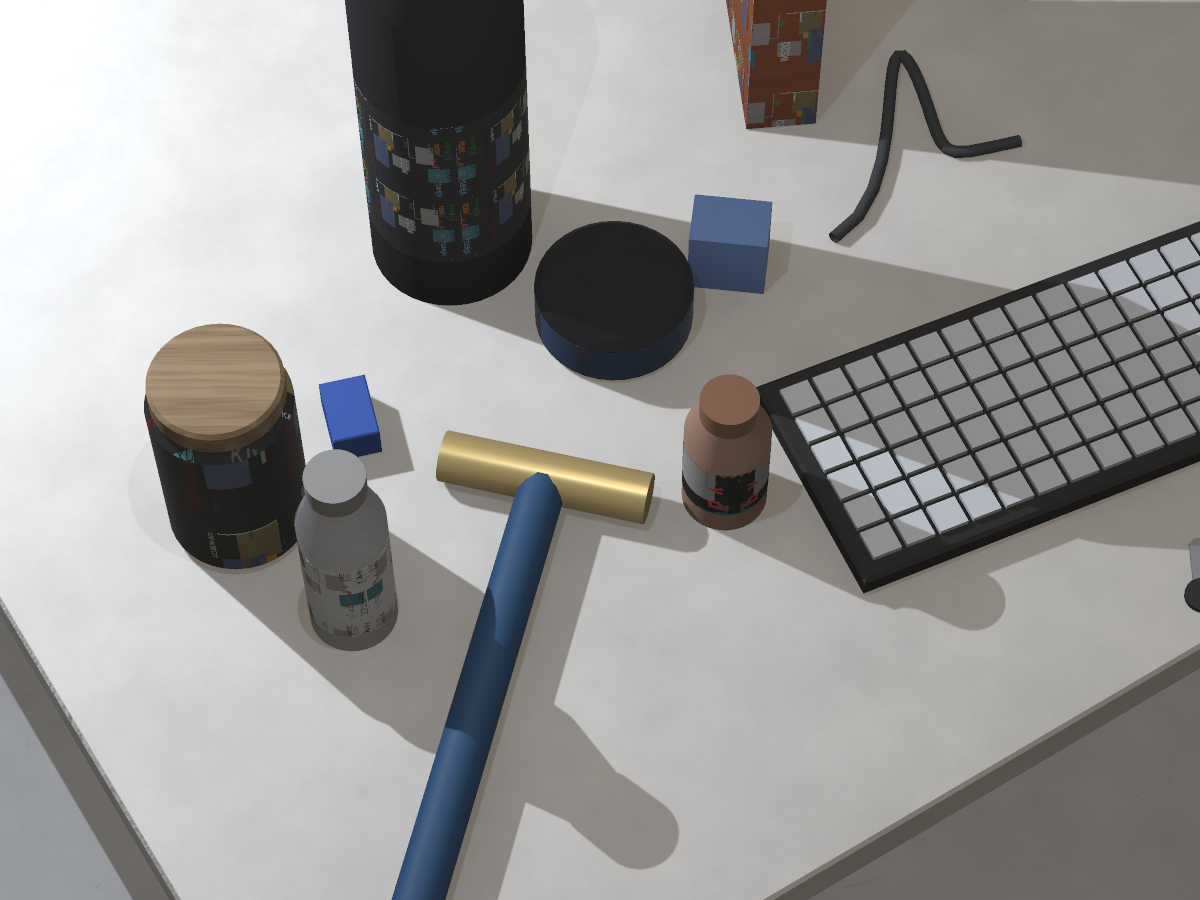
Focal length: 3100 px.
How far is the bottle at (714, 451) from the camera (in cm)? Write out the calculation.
Actual span ≈ 4.4 cm
Endpoints: (683, 450), (770, 453)
Span in pixels = sqrt((770 - 683)^2 + (453 - 450)^2) = 87 px
Distance = focal length * actual span / span in pixels = 3100 * 4.4 / 87 = 156.8 cm
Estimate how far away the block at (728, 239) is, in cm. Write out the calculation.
Actual span ≈ 5.1 cm
Endpoints: (724, 289), (733, 198)
Span in pixels = sqrt((733 - 724)^2 + (289 - 198)^2) = 91 px
Distance = focal length * actual span / span in pixels = 3100 * 5.1 / 91 = 173.7 cm
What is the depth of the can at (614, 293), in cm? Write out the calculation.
Actual span ≈ 8.8 cm
Endpoints: (614, 221), (614, 379)
Span in pixels = 379 - 221 = 158 px
Distance = focal length * actual span / span in pixels = 3100 * 8.8 / 158 = 172.7 cm
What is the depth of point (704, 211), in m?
1.657
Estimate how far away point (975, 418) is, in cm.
161.8
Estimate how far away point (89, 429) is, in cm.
163.6
